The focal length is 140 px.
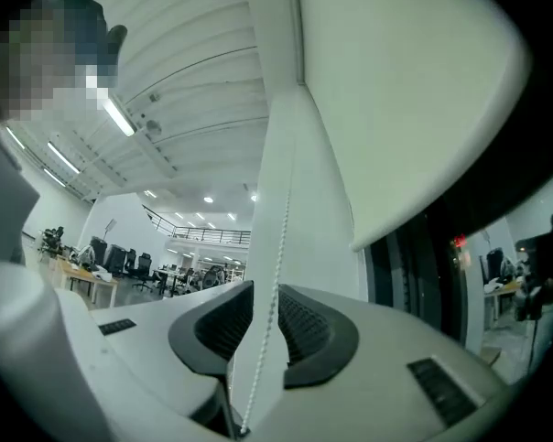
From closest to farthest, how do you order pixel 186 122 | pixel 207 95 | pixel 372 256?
pixel 372 256 → pixel 207 95 → pixel 186 122

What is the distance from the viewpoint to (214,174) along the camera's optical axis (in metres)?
1.861

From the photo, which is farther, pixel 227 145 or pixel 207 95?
pixel 227 145

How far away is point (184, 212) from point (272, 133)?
4.147 m

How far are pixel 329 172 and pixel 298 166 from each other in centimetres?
8.3

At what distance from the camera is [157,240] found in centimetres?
385.9

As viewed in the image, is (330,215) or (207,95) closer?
(330,215)

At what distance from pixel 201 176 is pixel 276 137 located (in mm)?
1866

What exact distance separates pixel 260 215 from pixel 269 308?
192 mm

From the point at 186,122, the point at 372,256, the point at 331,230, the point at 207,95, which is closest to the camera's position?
the point at 372,256

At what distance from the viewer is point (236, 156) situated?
1.711 m

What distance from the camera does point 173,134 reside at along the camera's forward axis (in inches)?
51.52

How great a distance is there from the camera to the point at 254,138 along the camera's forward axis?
57.96 inches

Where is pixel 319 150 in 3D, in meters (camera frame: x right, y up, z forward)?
(0.134, 0.212, 0.383)

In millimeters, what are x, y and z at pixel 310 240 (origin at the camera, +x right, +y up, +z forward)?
(69, -39, 274)

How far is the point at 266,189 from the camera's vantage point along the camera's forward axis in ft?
1.108

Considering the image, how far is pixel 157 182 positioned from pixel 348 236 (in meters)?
2.859

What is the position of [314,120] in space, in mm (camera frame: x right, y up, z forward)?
(155, 393, 462)

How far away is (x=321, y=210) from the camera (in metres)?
0.299

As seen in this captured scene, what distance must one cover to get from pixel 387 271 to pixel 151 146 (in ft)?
8.456

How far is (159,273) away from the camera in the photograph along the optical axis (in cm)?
335.9

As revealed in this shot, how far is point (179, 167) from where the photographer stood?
1889mm
